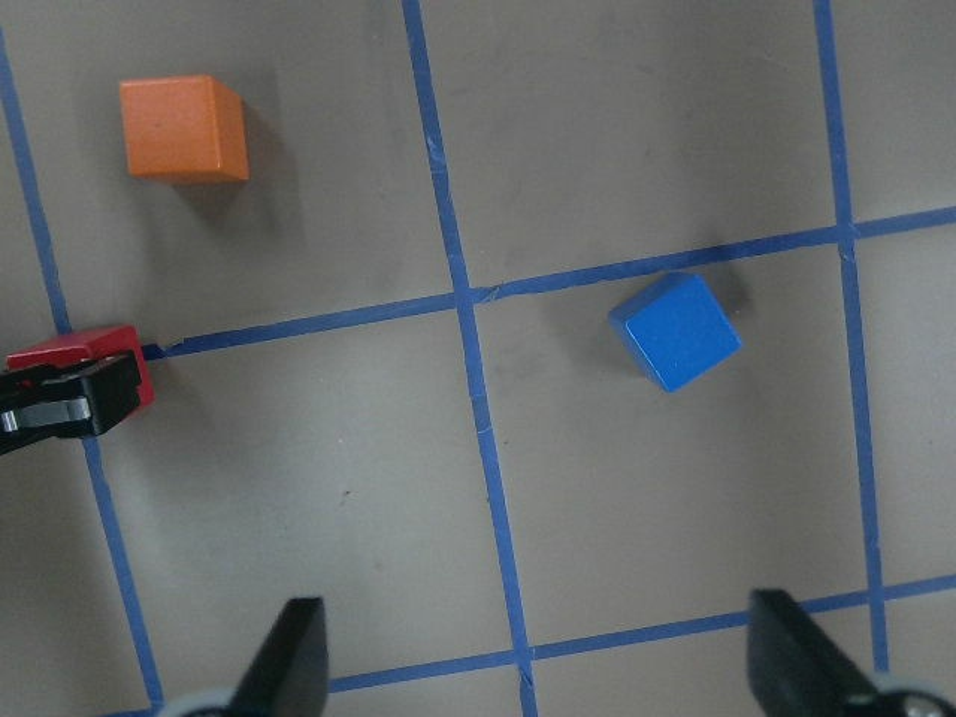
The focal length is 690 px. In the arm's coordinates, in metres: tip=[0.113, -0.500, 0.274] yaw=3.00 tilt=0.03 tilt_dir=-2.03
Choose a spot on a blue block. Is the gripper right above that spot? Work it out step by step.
Blue block: at (675, 329)
Going straight down, the gripper lands at: (497, 415)
Offset right in the picture ≈ 0.097 m
Offset up in the picture ≈ 0.054 m
Picture right, in the arm's axes = (cos(yaw), sin(yaw)) = (cos(3.00), sin(3.00)) = (-0.990, 0.141)
Picture up, in the arm's axes = (-sin(yaw), cos(yaw)) = (-0.141, -0.990)
Move = offset right · picture right + offset up · picture up = 0.097 · (-0.990, 0.141) + 0.054 · (-0.141, -0.990) = (-0.104, -0.040) m
Goal = tip + move = (0.113, -0.500) + (-0.104, -0.040) = (0.009, -0.540) m
Length of the move = √((-0.104)² + (-0.040)²) = 0.111 m
Lined up (within 0.02 m)? 0.111 ≥ 0.02, so no
